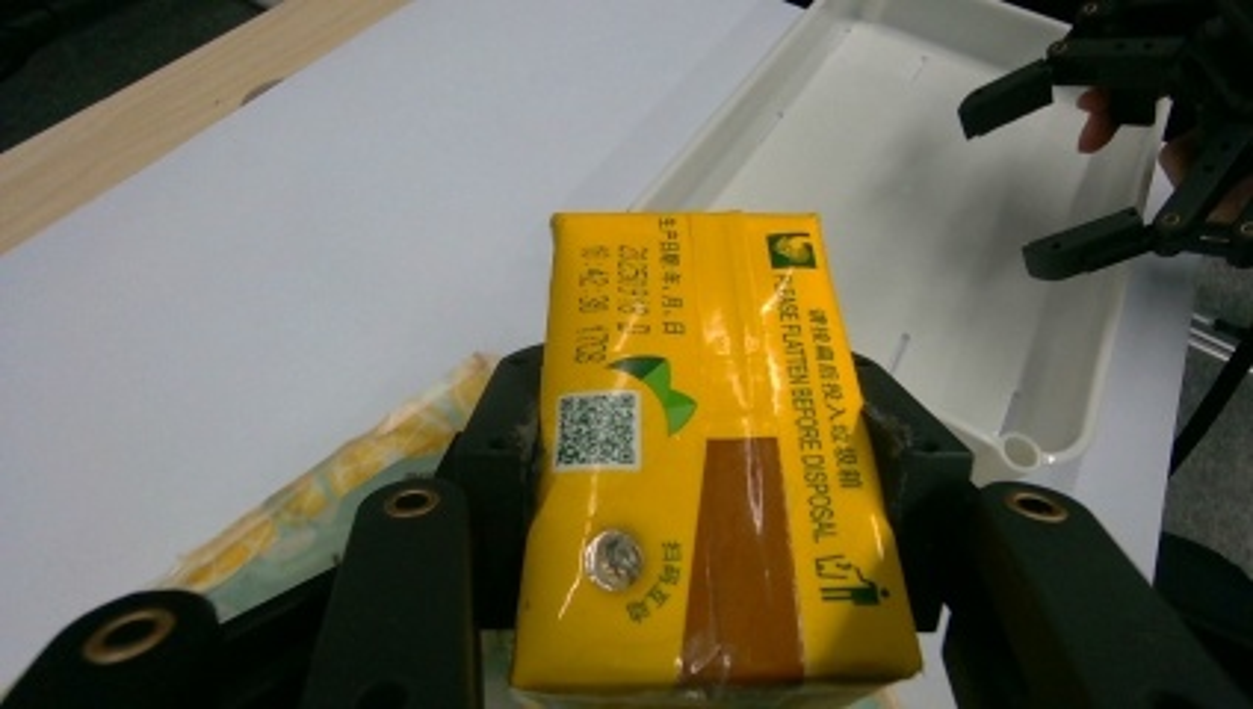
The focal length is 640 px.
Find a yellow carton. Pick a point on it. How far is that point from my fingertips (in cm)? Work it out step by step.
Where the fingertips would meet: pixel (681, 397), depth ≈ 11.4 cm
Yellow carton: pixel (716, 586), depth ≈ 7.3 cm
Ahead = object depth − fingertip depth = 7.3 − 11.4 = -4.1 cm
Right of the fingertips ≈ 0.1 cm
Down from the fingertips ≈ 1.9 cm
Distance = √(ahead² + right² + down²) = √((-4.1)² + 0.1² + 1.9²) = 4.5 cm
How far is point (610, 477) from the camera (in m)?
0.079
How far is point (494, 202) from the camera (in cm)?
33.8
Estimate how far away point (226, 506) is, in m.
0.243
